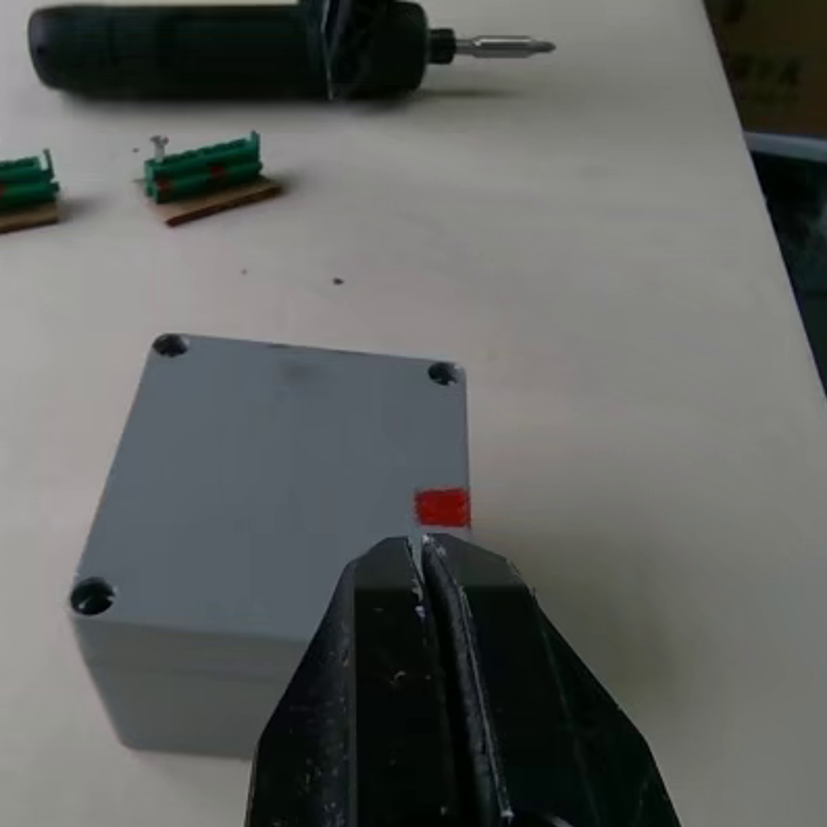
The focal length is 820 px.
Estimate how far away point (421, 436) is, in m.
0.171
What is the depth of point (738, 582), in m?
0.219
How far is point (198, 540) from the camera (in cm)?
15.0
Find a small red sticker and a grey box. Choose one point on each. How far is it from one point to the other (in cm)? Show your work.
Small red sticker: at (444, 509), depth ≈ 15.9 cm
Grey box: at (271, 459), depth ≈ 16.4 cm
Gap across the image ≈ 3.5 cm
Depth gap = 16.4 - 15.9 = 0.5 cm
Distance = √(gap across the image² + depth gap²) = √(3.5² + 0.5²) = 3.5 cm
